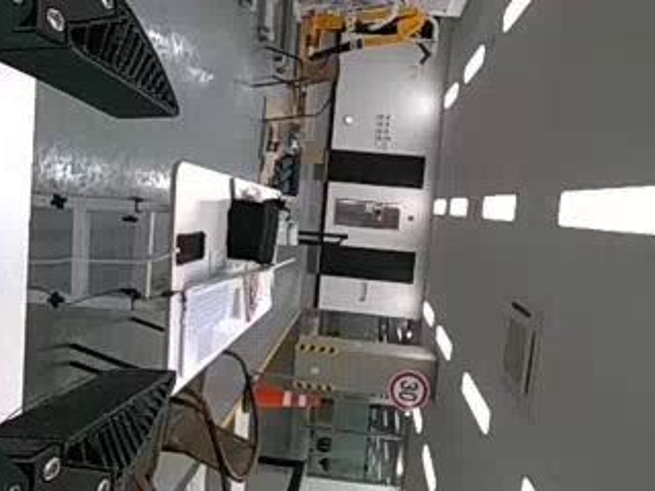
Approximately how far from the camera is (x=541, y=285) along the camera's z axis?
146.11 inches

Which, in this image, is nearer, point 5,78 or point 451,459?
point 5,78

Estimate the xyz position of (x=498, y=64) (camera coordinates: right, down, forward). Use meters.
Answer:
(2.142, -2.274, 5.449)

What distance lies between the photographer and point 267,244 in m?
1.488

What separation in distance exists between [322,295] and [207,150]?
234.99 inches

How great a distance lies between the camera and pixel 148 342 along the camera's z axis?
246.1 centimetres

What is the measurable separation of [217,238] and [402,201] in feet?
24.564

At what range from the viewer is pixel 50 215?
63.70 inches

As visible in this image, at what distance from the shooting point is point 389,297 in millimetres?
8797

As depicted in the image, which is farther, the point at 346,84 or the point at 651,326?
the point at 346,84

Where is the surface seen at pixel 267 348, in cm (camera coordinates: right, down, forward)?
(-80.5, 138.8, 597.8)

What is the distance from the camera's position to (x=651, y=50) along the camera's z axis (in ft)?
8.110

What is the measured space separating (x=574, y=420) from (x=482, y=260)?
8.864 ft

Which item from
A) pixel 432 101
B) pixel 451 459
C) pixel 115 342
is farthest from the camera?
pixel 432 101

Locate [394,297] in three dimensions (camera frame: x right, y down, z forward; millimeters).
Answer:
(1328, 1038, 8796)

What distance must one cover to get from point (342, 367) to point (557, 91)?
5.509 meters

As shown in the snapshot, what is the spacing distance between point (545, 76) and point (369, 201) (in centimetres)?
483.3

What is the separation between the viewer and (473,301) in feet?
18.598

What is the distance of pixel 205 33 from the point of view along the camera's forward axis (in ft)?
9.813

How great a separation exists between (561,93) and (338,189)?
5.290 m

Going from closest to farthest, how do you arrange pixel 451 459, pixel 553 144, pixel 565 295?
1. pixel 565 295
2. pixel 553 144
3. pixel 451 459

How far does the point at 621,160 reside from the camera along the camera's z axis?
2697 millimetres
